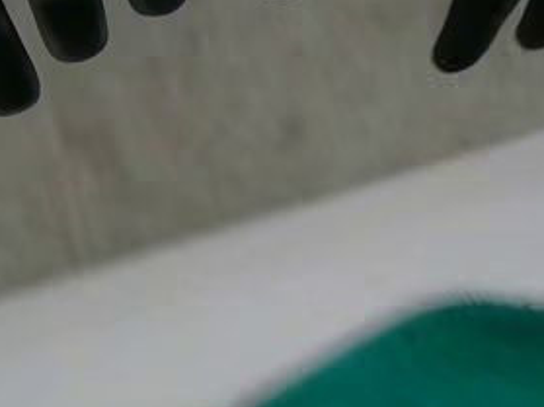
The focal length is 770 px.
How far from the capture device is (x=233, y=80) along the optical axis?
2.247ft

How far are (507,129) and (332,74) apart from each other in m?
0.223

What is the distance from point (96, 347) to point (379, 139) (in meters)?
0.372

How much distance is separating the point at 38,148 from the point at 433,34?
1.294ft

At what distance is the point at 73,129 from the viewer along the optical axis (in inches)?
24.89

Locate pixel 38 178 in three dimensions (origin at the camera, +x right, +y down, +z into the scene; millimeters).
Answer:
(-186, -19, 624)

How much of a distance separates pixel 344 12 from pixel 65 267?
34.1cm

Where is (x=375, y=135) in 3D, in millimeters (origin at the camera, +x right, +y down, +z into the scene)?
(101, -65, 753)

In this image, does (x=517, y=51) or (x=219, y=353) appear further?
(x=517, y=51)

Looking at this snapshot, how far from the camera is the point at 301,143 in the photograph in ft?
2.361

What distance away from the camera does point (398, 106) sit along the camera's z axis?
2.494 ft

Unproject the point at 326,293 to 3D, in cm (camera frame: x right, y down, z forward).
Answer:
(3.7, 6.1, 51.8)

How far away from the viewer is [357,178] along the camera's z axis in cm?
74.9

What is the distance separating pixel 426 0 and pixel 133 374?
48.7 cm

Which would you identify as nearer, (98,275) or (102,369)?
(102,369)

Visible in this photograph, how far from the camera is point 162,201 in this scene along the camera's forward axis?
67.0 centimetres

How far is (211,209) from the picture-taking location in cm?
69.0

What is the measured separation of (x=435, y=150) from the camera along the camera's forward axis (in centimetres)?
78.5

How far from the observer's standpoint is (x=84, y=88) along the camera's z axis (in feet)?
2.076

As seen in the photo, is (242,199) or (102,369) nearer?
(102,369)

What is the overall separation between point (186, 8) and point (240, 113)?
0.324 ft
